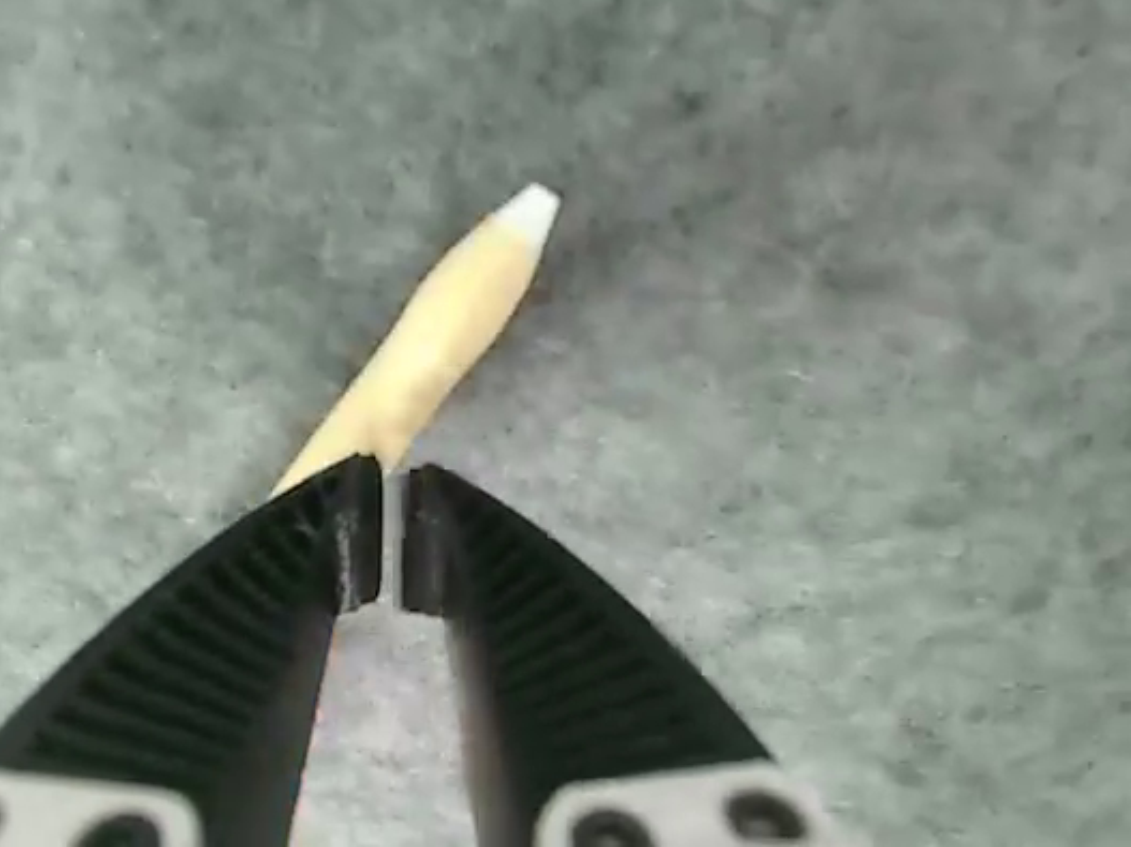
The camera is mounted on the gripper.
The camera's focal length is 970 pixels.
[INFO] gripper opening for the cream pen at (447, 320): 12 mm
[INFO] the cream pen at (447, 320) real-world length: 44 mm
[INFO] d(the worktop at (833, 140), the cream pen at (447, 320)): 52 mm
